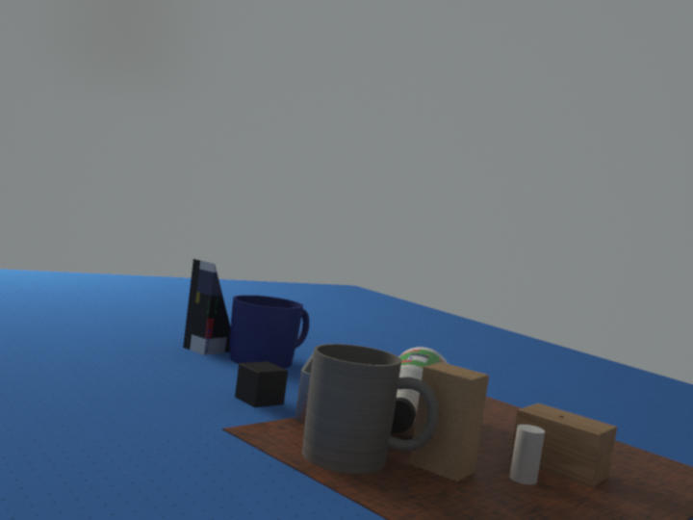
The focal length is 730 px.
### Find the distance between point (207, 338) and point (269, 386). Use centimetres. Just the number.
22

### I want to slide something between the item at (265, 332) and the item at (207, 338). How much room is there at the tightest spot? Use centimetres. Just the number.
1

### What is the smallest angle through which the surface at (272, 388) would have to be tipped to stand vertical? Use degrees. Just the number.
0

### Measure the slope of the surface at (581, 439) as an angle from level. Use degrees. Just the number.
90

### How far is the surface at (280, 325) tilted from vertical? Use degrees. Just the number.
3

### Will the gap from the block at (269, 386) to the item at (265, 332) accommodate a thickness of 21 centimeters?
no

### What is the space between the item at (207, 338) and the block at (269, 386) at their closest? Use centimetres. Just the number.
17

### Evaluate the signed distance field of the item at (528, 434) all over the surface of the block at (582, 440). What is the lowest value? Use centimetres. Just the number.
3

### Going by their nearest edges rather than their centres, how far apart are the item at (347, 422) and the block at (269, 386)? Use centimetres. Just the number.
11

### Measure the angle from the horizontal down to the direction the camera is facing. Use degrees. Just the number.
5

